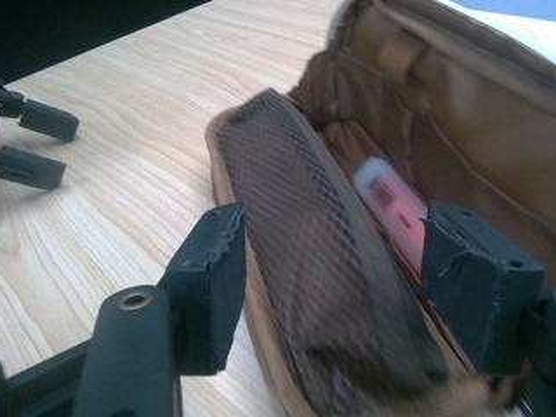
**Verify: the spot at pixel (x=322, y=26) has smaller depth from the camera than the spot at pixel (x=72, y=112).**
no

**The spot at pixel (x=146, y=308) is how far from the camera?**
2.6 inches

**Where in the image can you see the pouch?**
(x=459, y=174)

